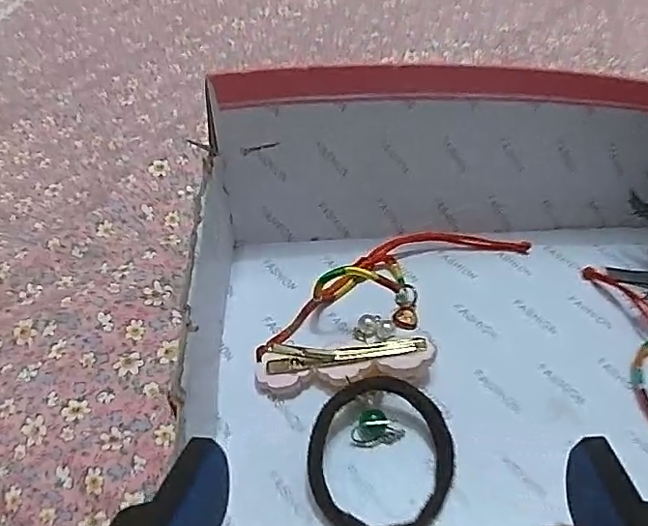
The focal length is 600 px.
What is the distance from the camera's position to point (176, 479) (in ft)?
0.318

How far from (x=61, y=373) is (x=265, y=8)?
0.377m

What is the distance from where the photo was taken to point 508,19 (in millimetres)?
464

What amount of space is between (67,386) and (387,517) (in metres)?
0.133

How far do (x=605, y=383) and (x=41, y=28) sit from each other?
0.552 m

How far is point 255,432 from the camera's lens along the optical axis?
0.675 feet

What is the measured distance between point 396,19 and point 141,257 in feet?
1.002

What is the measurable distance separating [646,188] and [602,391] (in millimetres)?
113

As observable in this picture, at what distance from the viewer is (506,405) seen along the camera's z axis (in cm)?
20.9

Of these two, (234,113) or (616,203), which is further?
(616,203)

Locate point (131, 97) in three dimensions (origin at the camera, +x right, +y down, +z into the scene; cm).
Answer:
(-13.0, -11.1, 37.3)

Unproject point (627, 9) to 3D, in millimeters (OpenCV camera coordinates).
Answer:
(304, -270, 517)

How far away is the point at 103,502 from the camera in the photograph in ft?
0.603

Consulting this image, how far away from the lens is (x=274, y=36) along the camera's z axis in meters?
0.435

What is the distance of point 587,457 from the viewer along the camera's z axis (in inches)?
3.71

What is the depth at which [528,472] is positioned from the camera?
18.9 centimetres

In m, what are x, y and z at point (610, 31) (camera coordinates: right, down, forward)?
(0.253, -0.216, 0.466)

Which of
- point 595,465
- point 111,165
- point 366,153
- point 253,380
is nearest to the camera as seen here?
point 595,465

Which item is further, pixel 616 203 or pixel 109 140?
pixel 109 140

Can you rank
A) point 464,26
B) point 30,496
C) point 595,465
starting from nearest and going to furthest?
point 595,465 → point 30,496 → point 464,26

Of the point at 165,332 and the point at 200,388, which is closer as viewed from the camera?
the point at 200,388

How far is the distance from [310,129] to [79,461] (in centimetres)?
15.7

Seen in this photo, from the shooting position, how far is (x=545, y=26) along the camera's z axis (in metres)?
0.459
